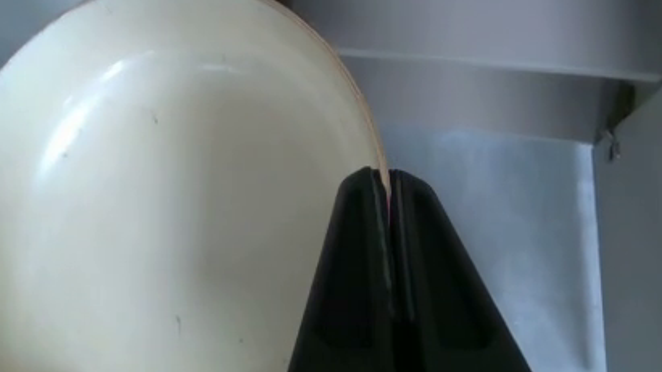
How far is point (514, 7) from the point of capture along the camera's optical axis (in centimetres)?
51.2

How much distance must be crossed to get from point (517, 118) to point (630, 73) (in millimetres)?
285

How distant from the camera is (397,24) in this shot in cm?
54.1

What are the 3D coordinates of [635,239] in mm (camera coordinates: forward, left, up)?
(558, -332, -58)

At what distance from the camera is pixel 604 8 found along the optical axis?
1.607 ft

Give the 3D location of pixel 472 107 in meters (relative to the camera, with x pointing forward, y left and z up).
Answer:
(0.779, -0.212, 0.117)

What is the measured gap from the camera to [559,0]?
0.502 meters

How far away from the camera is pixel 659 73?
469mm

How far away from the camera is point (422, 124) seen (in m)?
0.808

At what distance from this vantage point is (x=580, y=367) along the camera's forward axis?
0.797m

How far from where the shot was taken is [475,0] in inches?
20.61

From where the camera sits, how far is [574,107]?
2.409ft

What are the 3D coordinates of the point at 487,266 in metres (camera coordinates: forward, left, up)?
(0.811, -0.245, -0.127)
